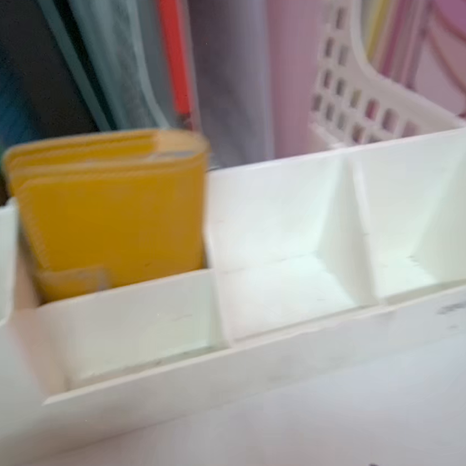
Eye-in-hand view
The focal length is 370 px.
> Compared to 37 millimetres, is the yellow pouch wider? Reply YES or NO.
YES
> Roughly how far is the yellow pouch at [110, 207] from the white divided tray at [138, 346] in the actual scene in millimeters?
74
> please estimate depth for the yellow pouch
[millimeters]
141
